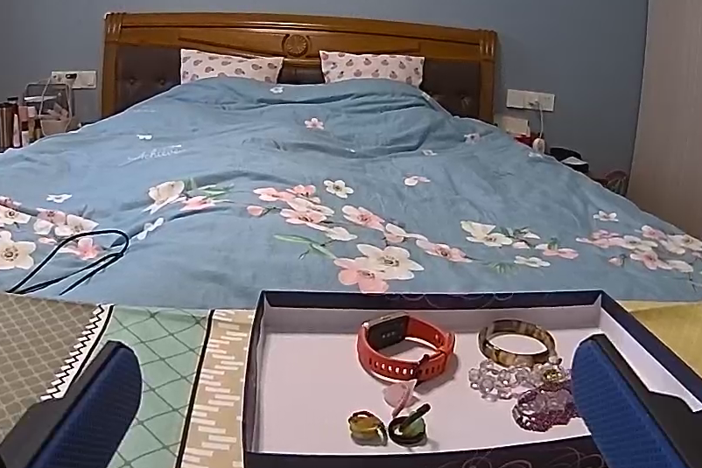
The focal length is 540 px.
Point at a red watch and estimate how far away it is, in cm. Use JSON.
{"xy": [385, 331], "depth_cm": 38.9}
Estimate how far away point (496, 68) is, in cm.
244.9
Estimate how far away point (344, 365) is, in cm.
36.9
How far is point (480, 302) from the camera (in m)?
0.429
